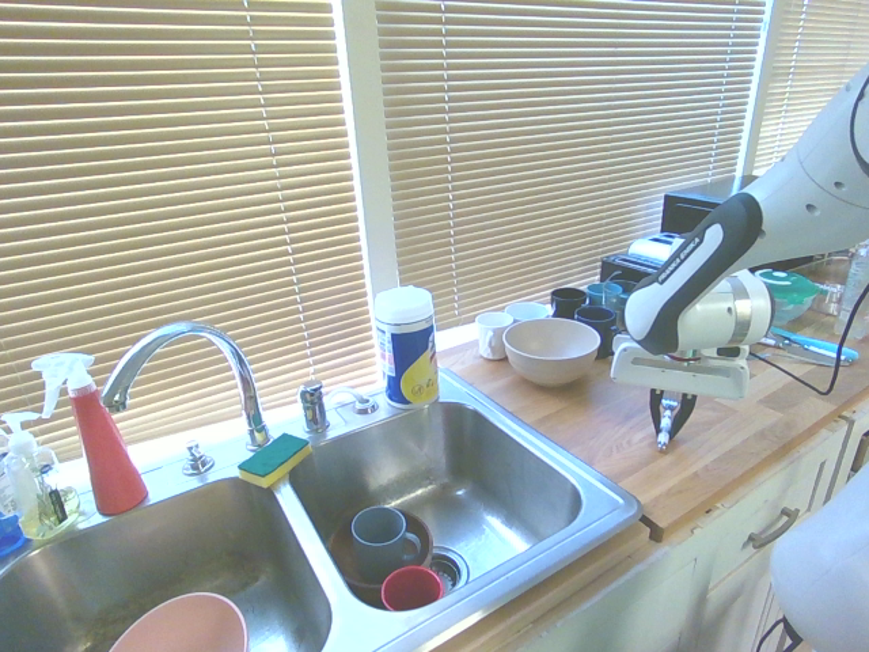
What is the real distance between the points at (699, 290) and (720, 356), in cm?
24.3
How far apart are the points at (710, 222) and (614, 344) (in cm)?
33.2
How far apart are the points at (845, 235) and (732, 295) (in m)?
0.182
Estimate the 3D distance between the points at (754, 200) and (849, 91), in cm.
11.4
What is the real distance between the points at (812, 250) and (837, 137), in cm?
11.4
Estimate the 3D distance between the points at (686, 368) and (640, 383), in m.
0.072
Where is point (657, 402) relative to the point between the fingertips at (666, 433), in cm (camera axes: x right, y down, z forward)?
-2.7, -5.7, -3.3
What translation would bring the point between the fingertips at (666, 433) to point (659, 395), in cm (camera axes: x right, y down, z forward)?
-2.7, -6.9, -3.9
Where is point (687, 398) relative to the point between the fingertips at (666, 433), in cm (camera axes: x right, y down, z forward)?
1.1, -6.7, -5.4
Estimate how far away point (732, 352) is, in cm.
77.4
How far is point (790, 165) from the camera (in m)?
0.492
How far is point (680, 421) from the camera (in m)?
0.874
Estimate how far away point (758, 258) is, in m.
0.534
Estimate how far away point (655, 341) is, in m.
0.668
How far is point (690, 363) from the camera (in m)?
0.807
